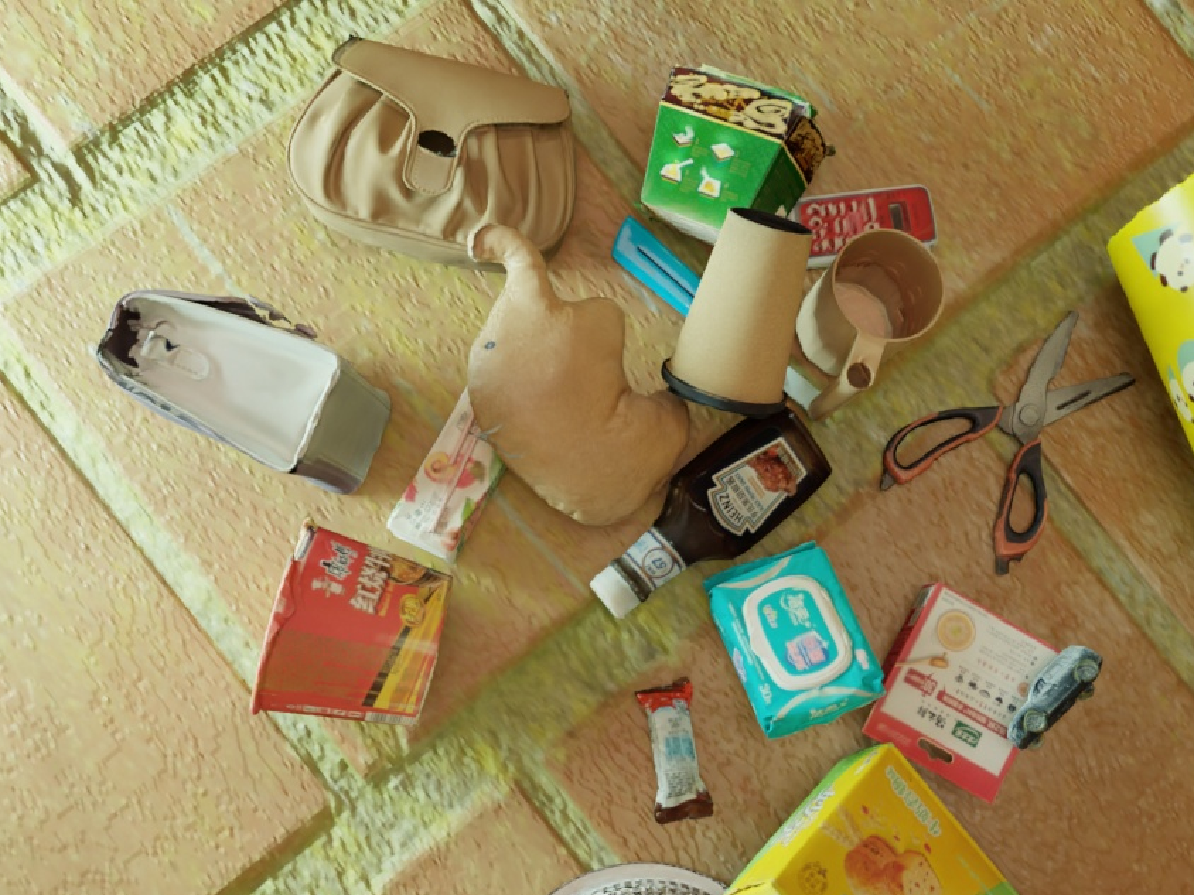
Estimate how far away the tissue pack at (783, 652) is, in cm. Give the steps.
Opposite edges: (756, 559), (829, 722)
Actual size ≈ 13.0 cm
Apparent size = √((829 − 756)² + (722 − 559)²) = 179 px
Focal length ≈ 1300 px
Distance = focal length × actual size / apparent size = 1300 × 13.0 / 179 = 94.4 cm
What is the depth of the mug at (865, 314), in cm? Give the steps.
Opposite edges: (929, 249), (786, 391)
Actual size ≈ 14.8 cm
Apparent size = √((929 − 786)² + (391 − 249)²) = 202 px
Distance = focal length × actual size / apparent size = 1300 × 14.8 / 202 = 95.2 cm
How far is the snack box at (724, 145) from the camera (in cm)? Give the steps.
Opposite edges: (659, 101), (830, 154)
Actual size ≈ 13.2 cm
Apparent size = √((830 − 659)² + (154 − 101)²) = 179 px
Distance = focal length × actual size / apparent size = 1300 × 13.2 / 179 = 95.9 cm
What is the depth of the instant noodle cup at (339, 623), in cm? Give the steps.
Opposite edges: (359, 540), (322, 717)
Actual size ≈ 12.4 cm
Apparent size = √((359 − 322)² + (717 − 540)²) = 181 px
Distance = focal length × actual size / apparent size = 1300 × 12.4 / 181 = 89.1 cm
